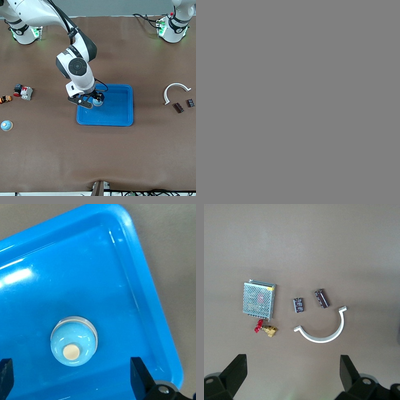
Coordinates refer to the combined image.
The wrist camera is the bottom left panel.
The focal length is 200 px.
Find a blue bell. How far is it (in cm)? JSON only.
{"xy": [74, 341], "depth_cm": 24.2}
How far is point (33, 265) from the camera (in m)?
0.266
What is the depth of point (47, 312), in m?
0.275
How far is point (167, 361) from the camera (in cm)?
24.3
